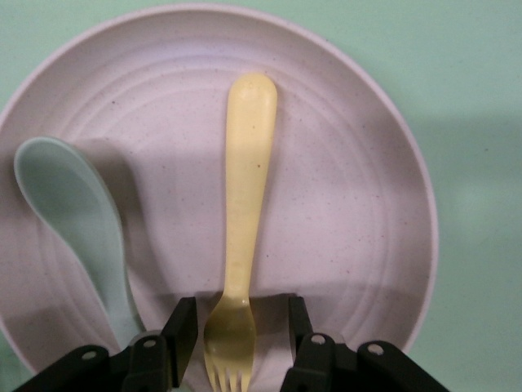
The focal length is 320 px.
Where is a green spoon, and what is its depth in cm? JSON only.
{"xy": [77, 220], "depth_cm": 14.4}
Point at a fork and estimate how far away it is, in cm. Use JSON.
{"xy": [245, 212], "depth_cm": 14.2}
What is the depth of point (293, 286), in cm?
15.7
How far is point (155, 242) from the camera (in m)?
0.156
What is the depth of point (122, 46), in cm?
13.0
